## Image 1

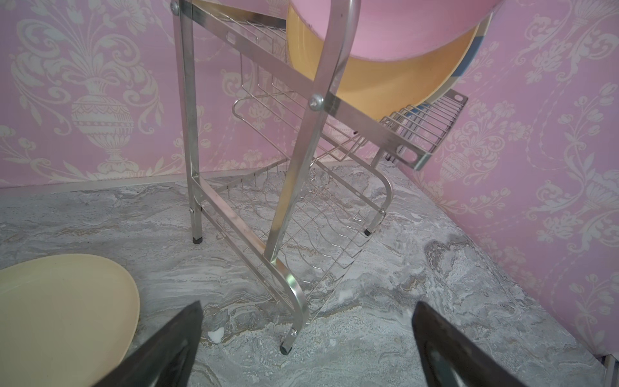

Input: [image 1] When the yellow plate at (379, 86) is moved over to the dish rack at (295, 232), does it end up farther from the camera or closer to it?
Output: farther
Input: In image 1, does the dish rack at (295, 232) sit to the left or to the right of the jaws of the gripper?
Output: left
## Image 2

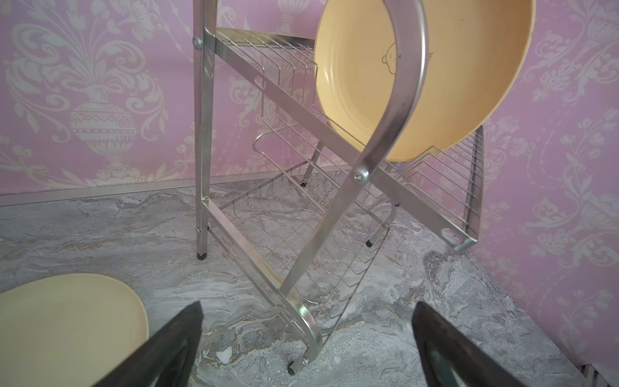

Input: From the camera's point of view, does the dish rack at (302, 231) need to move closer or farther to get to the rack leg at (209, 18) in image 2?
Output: closer
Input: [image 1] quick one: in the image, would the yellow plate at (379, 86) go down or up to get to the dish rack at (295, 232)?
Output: down
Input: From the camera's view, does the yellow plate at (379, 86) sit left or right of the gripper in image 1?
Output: right
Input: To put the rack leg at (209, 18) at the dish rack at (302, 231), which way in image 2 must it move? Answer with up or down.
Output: down
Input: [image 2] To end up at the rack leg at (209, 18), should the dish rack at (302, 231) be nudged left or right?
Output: left
